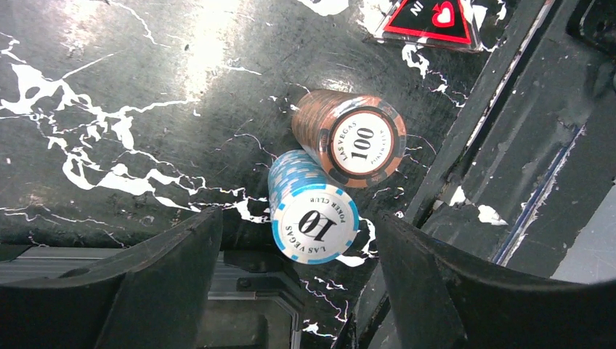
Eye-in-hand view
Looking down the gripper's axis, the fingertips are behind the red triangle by 100 millimeters.
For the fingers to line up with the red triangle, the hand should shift 56 millimeters right.
